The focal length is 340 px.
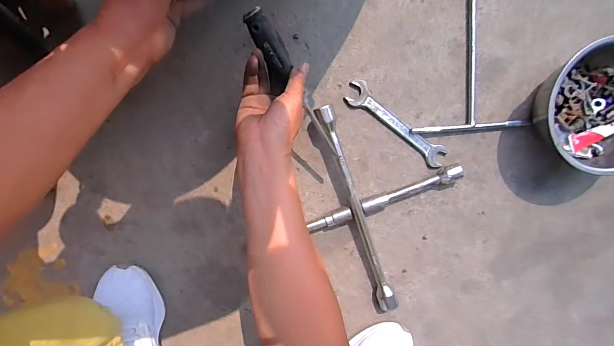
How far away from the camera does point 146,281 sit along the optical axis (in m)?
0.506

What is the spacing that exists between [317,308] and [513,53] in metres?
0.466

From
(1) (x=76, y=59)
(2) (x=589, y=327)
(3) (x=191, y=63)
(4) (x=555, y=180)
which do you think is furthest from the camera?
(2) (x=589, y=327)

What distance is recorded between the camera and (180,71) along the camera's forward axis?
1.630 ft

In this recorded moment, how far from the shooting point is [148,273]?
0.523 m

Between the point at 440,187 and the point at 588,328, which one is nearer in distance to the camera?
the point at 440,187

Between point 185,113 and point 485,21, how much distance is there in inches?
18.15

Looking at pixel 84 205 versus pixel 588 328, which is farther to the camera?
pixel 588 328

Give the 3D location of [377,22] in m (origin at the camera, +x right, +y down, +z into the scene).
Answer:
(0.103, -0.220, 0.508)

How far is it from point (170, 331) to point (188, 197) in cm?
22.5

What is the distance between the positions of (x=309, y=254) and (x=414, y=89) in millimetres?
317

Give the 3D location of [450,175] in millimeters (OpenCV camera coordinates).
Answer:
(216, 4, 518)

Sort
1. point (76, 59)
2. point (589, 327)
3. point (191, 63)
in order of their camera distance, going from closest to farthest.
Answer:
1. point (76, 59)
2. point (191, 63)
3. point (589, 327)

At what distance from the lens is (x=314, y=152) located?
534 mm

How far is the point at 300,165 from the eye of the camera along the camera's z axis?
0.532m

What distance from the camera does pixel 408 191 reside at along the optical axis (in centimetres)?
52.8

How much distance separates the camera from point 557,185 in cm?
54.8

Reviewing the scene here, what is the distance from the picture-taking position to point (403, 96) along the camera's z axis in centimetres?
52.5

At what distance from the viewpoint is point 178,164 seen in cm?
51.8

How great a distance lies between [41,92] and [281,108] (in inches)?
8.23

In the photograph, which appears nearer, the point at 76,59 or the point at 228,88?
the point at 76,59

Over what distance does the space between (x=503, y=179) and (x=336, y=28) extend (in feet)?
1.143

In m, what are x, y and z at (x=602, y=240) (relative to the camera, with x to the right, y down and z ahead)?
(0.472, 0.109, 0.550)
